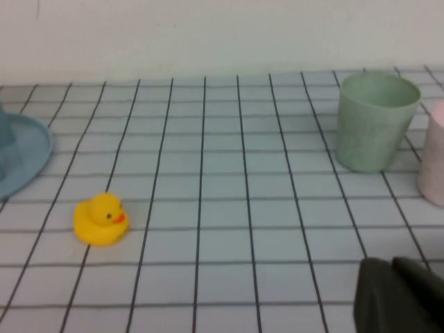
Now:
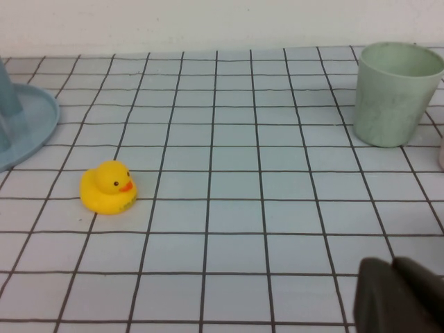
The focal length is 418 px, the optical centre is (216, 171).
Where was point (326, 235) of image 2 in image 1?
[312, 263]
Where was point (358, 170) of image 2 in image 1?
[341, 196]
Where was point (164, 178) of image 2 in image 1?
[155, 208]
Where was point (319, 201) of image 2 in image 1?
[305, 228]
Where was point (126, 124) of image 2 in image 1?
[118, 153]
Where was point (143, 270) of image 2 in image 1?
[136, 303]
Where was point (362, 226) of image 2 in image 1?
[346, 253]
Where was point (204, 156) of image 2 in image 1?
[194, 185]
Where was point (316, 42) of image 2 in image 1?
[300, 68]
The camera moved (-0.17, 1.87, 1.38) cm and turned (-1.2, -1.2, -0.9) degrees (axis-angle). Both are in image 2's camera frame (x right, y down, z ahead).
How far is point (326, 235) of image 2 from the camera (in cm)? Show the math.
In image 1: (312, 263)
Lens distortion: small
Corrected for the turn = (312, 263) rotated by (1.2, 1.2, 0.9) degrees = (319, 256)
Parallax in y = 256 - 235 = 21 px
Pixels from centre = 256 - 171 = 85 px
Depth = (focal length · move down - pixels from centre · move ahead) / parallax = (418 · 1.87 - 85 · 1.38) / 21 = (781.66 - 117.3) / 21 = 664.36 / 21 = 31.6 cm
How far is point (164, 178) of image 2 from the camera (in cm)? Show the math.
In image 1: (155, 208)
Lens distortion: small
Corrected for the turn = (155, 208) rotated by (1.2, 1.2, 0.9) degrees = (164, 198)
Parallax in y = 198 - 178 = 20 px
Pixels from centre = 198 - 171 = 27 px
Depth = (focal length · move down - pixels from centre · move ahead) / parallax = (418 · 1.87 - 27 · 1.38) / 20 = (781.66 - 37.26) / 20 = 744.4 / 20 = 37.2 cm
